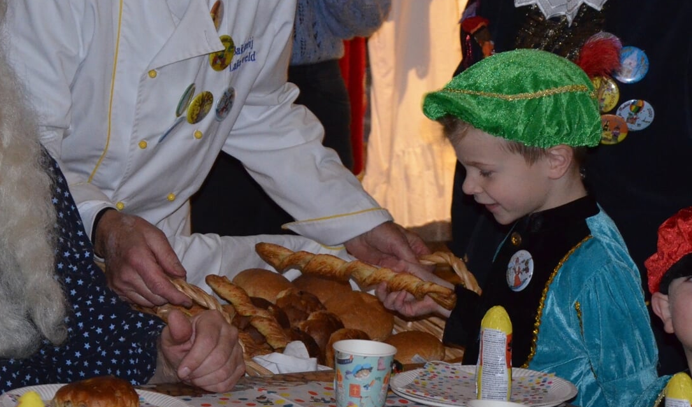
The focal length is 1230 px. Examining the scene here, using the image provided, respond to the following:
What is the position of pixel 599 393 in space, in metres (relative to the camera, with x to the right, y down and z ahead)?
(0.48, 0.36, 2.39)

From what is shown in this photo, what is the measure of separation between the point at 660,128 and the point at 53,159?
141 cm

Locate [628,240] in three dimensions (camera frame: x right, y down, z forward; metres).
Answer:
(0.67, 0.09, 2.97)

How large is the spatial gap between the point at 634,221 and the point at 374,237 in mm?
614

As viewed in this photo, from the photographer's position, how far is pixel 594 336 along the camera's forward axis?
2.41 meters

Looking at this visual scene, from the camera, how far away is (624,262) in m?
2.50

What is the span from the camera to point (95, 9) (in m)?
2.72

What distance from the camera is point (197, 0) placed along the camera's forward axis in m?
2.82

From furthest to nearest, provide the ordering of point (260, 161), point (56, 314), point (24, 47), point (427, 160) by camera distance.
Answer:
point (427, 160) > point (260, 161) > point (24, 47) > point (56, 314)

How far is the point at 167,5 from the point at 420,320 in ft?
2.99

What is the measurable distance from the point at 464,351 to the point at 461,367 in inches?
13.0

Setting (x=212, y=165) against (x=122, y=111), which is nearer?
(x=122, y=111)

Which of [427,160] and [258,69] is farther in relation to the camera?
[427,160]

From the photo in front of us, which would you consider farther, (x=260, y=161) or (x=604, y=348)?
(x=260, y=161)

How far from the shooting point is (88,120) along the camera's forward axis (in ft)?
9.17

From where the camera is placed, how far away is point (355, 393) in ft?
6.00

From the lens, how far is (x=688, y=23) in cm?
289

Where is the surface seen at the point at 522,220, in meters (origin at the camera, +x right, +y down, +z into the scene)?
(0.37, 0.04, 2.66)

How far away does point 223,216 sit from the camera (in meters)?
4.04

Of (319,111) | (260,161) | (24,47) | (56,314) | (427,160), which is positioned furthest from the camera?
(427,160)

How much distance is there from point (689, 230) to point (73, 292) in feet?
3.76

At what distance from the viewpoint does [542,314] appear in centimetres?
248

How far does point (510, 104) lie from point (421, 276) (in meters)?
0.54
